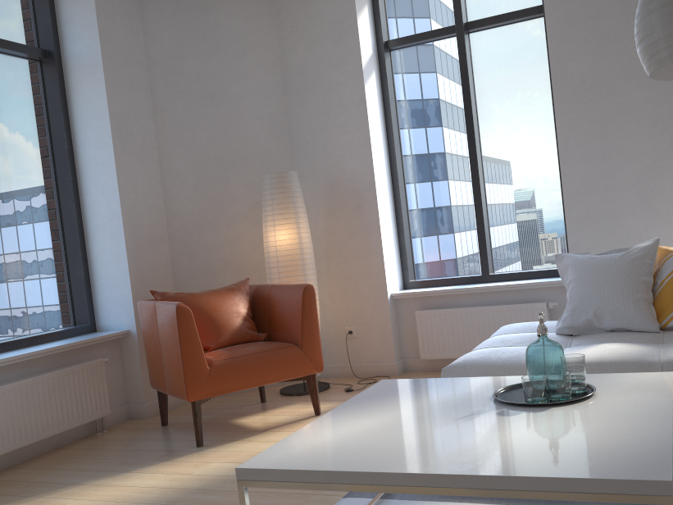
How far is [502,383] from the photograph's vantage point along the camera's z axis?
261cm

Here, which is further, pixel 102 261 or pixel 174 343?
pixel 102 261

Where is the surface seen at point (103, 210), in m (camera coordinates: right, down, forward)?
(-1.55, -0.28, 4.88)

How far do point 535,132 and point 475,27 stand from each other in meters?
0.88

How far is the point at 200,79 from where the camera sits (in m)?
5.34

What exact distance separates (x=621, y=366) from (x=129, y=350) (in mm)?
3203

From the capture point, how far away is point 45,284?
478cm

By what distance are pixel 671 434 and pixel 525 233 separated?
360cm

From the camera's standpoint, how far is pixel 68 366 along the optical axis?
4401 millimetres

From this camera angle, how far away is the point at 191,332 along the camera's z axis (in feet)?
12.8

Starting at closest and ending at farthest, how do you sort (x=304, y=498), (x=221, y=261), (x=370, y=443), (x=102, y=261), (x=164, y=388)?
(x=370, y=443) → (x=304, y=498) → (x=164, y=388) → (x=102, y=261) → (x=221, y=261)

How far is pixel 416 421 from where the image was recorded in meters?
2.22

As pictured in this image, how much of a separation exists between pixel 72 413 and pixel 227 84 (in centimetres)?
256

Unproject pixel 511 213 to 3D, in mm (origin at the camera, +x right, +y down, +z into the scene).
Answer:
(1293, -287, 5338)

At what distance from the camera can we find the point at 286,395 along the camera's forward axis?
5039mm

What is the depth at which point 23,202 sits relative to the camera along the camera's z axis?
470cm

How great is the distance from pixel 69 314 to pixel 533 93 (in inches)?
141

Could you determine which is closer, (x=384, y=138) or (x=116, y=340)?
(x=116, y=340)

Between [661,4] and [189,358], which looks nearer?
[661,4]

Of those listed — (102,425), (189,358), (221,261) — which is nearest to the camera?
(189,358)

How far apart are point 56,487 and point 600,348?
263 cm

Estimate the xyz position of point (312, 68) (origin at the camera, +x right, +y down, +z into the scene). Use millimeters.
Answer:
(-175, -1364, 5438)

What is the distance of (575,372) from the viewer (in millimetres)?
2315
